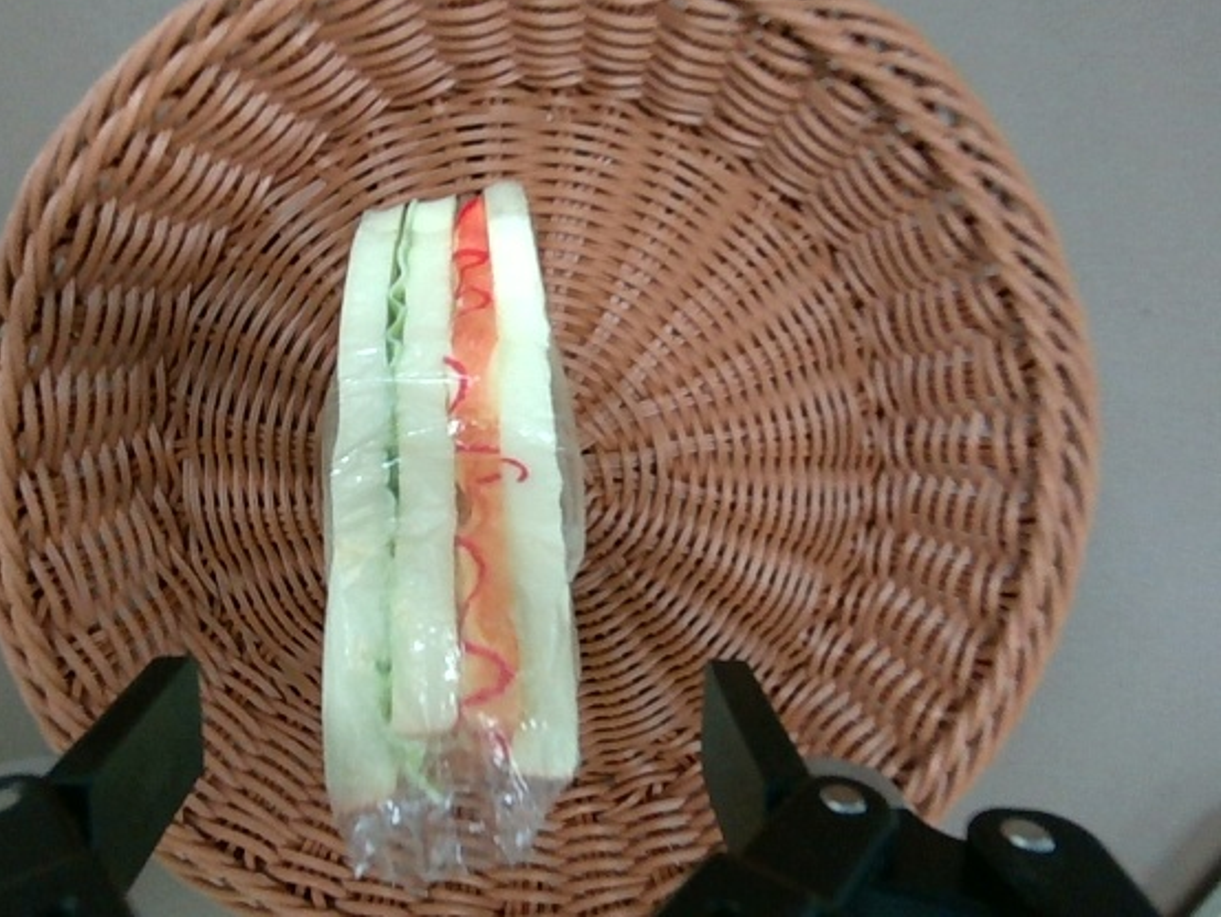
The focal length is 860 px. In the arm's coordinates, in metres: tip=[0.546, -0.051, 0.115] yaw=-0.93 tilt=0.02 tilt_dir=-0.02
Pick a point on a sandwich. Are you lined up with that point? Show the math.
Sandwich: pixel (450, 545)
Spot straight below the gripper: (458, 673)
Gap right in the picture ≈ -0.001 m
Gap up in the picture ≈ 0.022 m
Picture right, in the arm's axes = (cos(yaw), sin(yaw)) = (cos(-0.93), sin(-0.93)) = (0.598, -0.802)
Picture up, in the arm's axes = (-sin(yaw), cos(yaw)) = (0.802, 0.598)
Move = gap right × picture right + gap up × picture up = -0.001 × (0.598, -0.802) + 0.022 × (0.802, 0.598) = (0.017, 0.014) m
Target = tip + move = (0.546, -0.051) + (0.017, 0.014) = (0.563, -0.037) m
Length of the move = √(0.017² + 0.014²) = 0.022 m
Lined up (within 0.02 m)? 0.022 ≥ 0.02, so no
